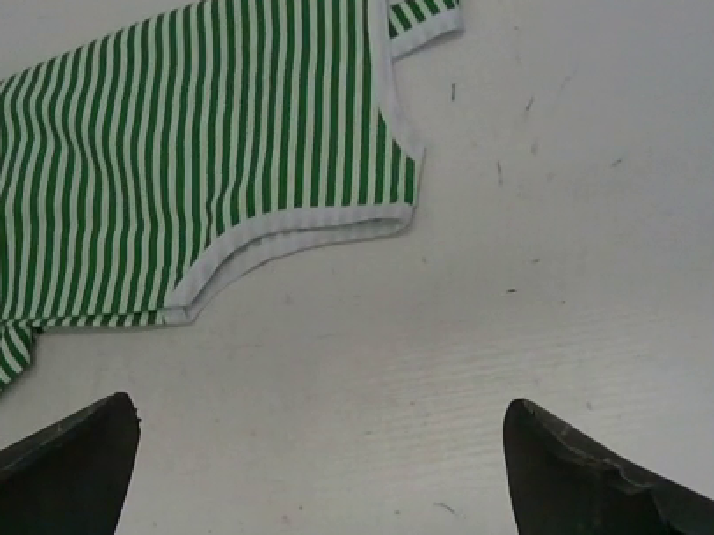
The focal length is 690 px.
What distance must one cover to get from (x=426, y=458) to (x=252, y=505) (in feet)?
0.335

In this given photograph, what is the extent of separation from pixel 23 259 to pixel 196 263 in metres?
0.117

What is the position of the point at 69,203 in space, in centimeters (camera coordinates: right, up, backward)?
(-18.8, 4.1, -45.2)

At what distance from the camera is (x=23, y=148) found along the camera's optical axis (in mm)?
473

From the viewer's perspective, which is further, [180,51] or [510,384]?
[180,51]

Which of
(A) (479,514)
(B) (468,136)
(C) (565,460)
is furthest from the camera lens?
(B) (468,136)

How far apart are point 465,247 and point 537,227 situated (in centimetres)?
4.1

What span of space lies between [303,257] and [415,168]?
84mm

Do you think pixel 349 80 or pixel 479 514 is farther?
pixel 349 80

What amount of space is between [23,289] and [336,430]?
0.717 ft

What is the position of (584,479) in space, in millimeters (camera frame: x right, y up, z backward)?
(33, -31, -98)

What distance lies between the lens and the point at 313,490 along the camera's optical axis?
37.1 cm

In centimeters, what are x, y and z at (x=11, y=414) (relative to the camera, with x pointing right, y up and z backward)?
(-21.9, -9.3, -42.4)

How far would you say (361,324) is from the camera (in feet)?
1.291

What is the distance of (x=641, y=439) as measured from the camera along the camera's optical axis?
344 millimetres

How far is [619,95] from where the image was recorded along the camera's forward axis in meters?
0.400

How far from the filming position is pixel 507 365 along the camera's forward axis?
1.212 ft

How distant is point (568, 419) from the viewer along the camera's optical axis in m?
0.354

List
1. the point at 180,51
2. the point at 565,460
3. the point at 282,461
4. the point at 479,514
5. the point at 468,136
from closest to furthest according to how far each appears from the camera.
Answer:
the point at 565,460, the point at 479,514, the point at 282,461, the point at 468,136, the point at 180,51

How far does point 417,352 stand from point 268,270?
0.104 meters

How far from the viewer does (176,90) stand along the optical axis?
1.513 feet

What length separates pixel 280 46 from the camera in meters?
0.452

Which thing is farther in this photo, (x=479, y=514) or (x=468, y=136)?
(x=468, y=136)
